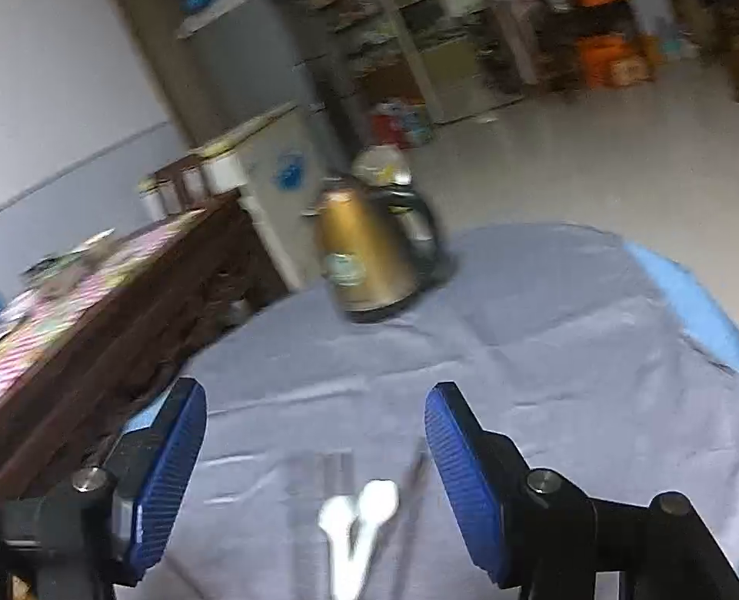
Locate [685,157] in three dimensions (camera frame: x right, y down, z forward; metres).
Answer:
(1.658, -0.678, 1.960)

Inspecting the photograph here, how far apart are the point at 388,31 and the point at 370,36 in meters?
0.199

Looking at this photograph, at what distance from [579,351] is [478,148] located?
3.144 metres

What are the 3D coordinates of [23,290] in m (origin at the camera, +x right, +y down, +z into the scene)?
(-1.294, -0.014, 1.434)

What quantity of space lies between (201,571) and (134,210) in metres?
2.065

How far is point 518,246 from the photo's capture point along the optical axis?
769 millimetres

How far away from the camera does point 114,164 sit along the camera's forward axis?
2.015 metres

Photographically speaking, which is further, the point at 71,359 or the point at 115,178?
the point at 115,178

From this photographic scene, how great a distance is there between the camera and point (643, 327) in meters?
0.489

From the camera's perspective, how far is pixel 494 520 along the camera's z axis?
77 mm

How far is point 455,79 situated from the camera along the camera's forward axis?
4656 mm

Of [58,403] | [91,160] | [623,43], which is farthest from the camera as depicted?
[623,43]

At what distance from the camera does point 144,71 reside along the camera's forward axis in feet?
7.607

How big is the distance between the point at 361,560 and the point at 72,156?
2113 mm

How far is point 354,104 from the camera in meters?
3.768

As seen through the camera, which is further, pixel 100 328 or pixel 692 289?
pixel 100 328

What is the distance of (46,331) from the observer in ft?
2.407

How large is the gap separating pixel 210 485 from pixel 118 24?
2759 mm

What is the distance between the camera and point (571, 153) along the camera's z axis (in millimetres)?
2601

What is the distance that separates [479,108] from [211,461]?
15.772 feet

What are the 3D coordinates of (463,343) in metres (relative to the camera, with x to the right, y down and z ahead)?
(0.124, 0.057, 0.616)

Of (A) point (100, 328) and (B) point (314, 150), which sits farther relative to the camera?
(B) point (314, 150)

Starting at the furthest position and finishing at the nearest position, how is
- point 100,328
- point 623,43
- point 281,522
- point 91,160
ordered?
1. point 623,43
2. point 91,160
3. point 100,328
4. point 281,522
